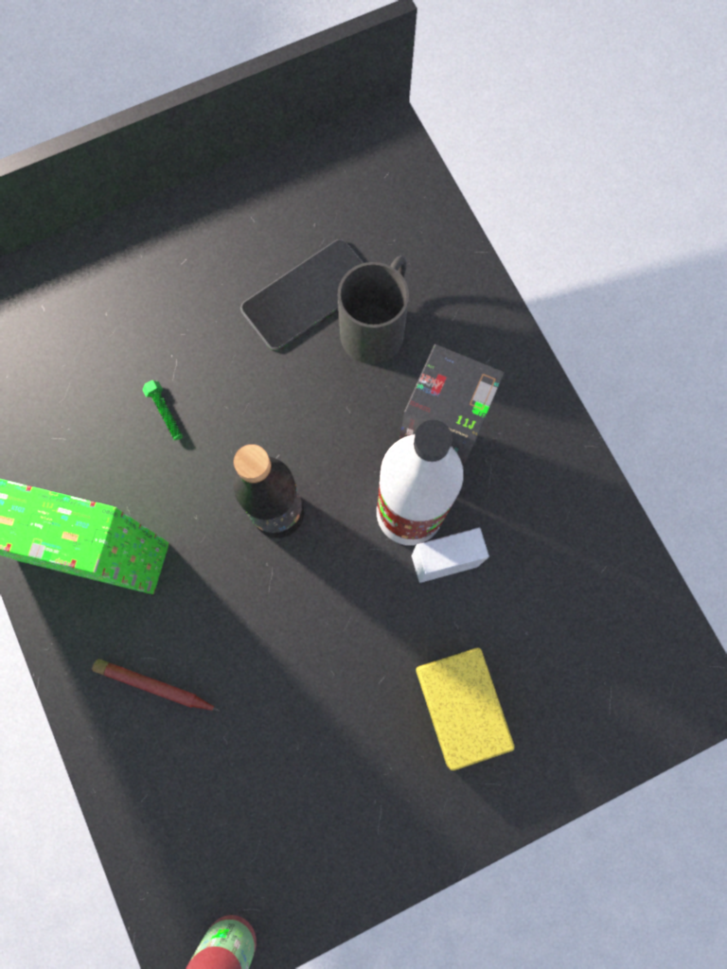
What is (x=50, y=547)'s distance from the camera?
694 millimetres

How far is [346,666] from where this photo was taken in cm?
86.8

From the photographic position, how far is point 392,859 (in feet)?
2.70

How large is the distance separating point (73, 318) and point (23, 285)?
79 millimetres

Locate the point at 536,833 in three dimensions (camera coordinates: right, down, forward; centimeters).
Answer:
(18.3, 36.9, 82.9)

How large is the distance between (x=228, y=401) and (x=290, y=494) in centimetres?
22.2

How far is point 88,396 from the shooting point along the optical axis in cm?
93.9

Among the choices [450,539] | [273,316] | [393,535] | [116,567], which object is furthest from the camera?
[273,316]

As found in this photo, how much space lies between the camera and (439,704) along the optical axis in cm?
82.5

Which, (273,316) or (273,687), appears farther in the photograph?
(273,316)

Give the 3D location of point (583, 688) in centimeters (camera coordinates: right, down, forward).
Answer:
(24.2, 22.4, 86.4)

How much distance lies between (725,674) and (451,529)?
341 millimetres

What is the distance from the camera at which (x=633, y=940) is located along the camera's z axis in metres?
1.58

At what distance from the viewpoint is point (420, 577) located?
86.3 centimetres

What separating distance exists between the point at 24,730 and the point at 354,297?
1.27 m

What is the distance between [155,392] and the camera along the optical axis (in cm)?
92.6

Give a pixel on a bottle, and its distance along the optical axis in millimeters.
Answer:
(267, 492), 734 millimeters

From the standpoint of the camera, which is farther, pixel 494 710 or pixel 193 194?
pixel 193 194
